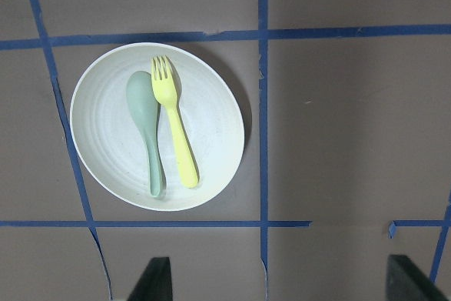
<question>After turning this image 90 degrees to the left, is the plate at pixel (110, 148) in the top or bottom half?</question>
<answer>bottom</answer>
<question>Does moving the plate at pixel (110, 148) to the image centre require increasing its x-coordinate?</question>
<answer>yes</answer>
